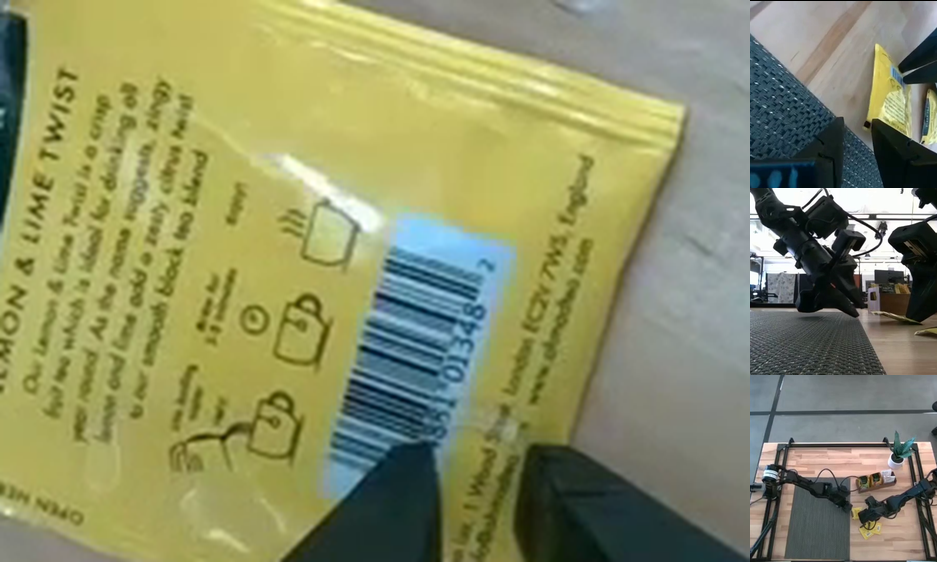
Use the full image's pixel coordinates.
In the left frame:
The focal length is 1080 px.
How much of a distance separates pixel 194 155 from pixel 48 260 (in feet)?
0.069

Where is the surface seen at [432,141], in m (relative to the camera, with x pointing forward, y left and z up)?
(0.107, -0.006, 0.014)

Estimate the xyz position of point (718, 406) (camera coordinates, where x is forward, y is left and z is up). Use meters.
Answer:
(0.102, -0.033, -0.012)

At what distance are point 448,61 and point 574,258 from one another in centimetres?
2.3

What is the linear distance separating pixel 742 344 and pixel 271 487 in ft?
0.163

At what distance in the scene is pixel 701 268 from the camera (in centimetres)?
10.3

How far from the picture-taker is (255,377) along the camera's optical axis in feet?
0.371

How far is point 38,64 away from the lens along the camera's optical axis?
4.62 inches

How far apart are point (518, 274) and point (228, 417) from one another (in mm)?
34

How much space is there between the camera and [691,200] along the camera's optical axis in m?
0.103

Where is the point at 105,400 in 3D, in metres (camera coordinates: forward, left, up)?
(0.119, 0.029, -0.013)

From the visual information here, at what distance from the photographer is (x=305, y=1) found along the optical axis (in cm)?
10.9

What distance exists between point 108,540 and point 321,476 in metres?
0.027

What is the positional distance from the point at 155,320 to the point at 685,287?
0.054m

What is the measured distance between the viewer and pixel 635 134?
4.06 inches

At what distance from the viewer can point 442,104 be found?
0.107 meters

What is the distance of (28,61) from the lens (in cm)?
11.8

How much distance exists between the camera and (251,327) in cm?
11.3
